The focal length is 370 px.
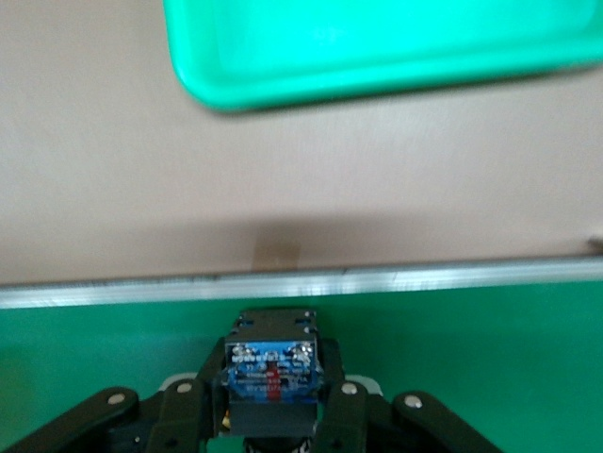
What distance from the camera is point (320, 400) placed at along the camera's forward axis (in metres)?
0.129

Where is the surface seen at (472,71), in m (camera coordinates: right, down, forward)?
(0.087, -0.080, 0.186)

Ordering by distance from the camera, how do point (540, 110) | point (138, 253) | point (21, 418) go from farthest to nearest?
point (138, 253)
point (540, 110)
point (21, 418)

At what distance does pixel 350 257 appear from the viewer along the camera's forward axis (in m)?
0.230

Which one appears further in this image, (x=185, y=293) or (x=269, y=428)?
(x=185, y=293)

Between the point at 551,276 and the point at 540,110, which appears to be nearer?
the point at 551,276

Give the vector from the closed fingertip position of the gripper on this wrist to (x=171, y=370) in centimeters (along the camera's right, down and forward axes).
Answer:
(-5.3, 0.9, 1.1)

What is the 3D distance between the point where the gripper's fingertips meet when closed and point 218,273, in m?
0.093

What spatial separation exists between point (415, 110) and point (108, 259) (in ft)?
0.718

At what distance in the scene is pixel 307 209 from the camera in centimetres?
22.8

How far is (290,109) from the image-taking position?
0.220 m

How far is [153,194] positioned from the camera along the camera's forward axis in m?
0.235

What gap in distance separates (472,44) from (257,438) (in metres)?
0.226

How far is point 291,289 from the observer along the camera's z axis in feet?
0.545

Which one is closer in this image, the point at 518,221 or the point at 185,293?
the point at 185,293

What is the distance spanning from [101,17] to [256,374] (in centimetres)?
23.0

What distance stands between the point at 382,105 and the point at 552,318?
140 mm

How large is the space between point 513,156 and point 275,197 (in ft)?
0.472

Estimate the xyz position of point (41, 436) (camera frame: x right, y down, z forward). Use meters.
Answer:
(-0.069, 0.055, 0.096)

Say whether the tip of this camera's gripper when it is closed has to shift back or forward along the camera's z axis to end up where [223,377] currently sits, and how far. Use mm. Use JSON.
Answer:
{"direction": "back", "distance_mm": 30}

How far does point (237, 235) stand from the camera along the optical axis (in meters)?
0.234

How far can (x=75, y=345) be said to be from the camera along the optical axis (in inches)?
6.99

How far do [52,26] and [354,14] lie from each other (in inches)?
7.35

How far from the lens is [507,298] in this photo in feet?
0.507

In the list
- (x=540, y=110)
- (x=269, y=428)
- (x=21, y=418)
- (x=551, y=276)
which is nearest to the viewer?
(x=269, y=428)

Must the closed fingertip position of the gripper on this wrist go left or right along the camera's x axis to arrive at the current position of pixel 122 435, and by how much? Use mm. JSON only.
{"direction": "left", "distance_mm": 40}

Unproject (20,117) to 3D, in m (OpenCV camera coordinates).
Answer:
(-0.185, -0.072, 0.235)
